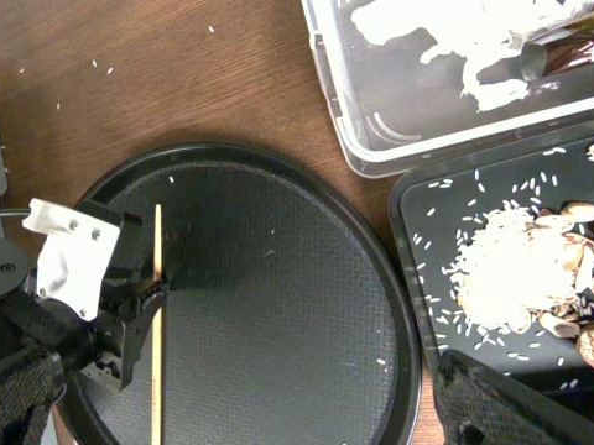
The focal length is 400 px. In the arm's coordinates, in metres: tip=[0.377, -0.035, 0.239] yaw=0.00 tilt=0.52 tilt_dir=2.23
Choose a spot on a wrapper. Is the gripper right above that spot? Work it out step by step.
Wrapper: at (579, 56)
Going straight down, the gripper lands at: (343, 259)
Gap right in the image ≈ 0.143 m
Gap up in the image ≈ 0.135 m
Image right, in the arm's axes = (cos(yaw), sin(yaw)) = (cos(0.00), sin(0.00)) = (1.000, 0.000)
Image up, in the arm's axes = (-sin(yaw), cos(yaw)) = (0.000, 1.000)
Move = gap right × image right + gap up × image up = 0.143 × (1.000, 0.000) + 0.135 × (0.000, 1.000) = (0.143, 0.135) m
Target = tip + move = (0.377, -0.035) + (0.143, 0.135) = (0.520, 0.100) m
Length of the move = √(0.143² + 0.135²) = 0.197 m
Lined up (within 0.02 m)? 0.197 ≥ 0.02, so no
